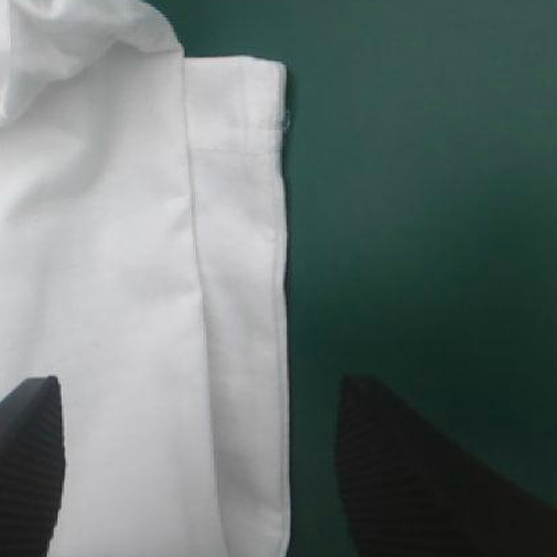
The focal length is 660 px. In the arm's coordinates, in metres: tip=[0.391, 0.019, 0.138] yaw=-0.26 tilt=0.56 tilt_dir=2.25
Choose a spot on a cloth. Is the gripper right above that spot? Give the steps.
Cloth: at (11, 190)
Going straight down, the gripper lands at: (290, 365)
Offset right in the image ~ -0.085 m
Offset up in the image ~ 0.046 m
Image right, in the arm's axes = (cos(yaw), sin(yaw)) = (cos(-0.26), sin(-0.26)) = (0.966, -0.257)
Image up, in the arm's axes = (-sin(yaw), cos(yaw)) = (0.257, 0.966)
Move = offset right * image right + offset up * image up = -0.085 * (0.966, -0.257) + 0.046 * (0.257, 0.966) = (-0.070, 0.066) m
Goal = tip + move = (0.391, 0.019) + (-0.070, 0.066) = (0.321, 0.085) m
Length of the move = sqrt((-0.070)**2 + 0.066**2) = 0.096 m
Lined up (within 0.02 m)? 0.096 >= 0.02, so no
